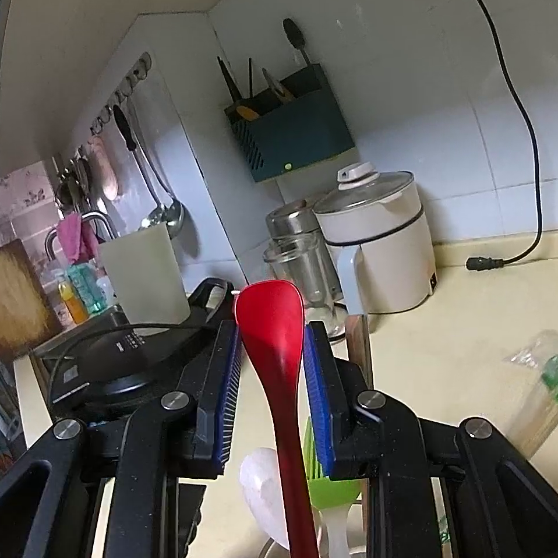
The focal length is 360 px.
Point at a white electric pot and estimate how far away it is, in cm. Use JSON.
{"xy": [384, 252], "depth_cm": 48.3}
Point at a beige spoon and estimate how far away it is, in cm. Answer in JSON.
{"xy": [267, 486], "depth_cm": 14.1}
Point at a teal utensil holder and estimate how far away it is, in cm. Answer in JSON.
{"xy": [296, 135], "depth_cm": 60.7}
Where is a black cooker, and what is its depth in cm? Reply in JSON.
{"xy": [122, 363], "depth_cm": 47.7}
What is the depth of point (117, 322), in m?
1.151
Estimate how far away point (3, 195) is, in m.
1.159
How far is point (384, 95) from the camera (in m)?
0.543
